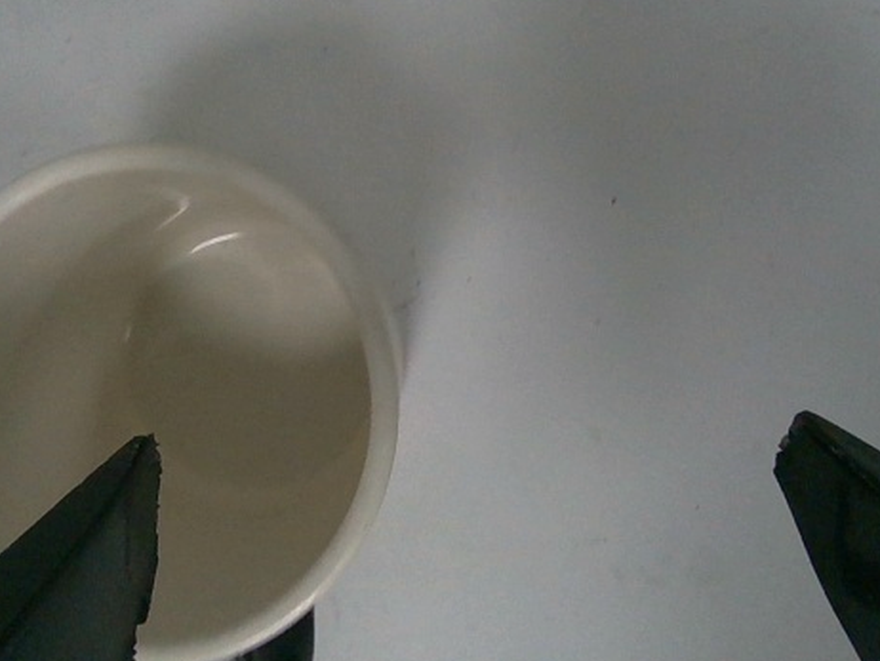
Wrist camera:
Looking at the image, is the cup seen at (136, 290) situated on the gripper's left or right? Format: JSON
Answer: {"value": "left"}
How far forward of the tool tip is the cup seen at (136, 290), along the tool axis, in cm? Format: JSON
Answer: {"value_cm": 11.0}
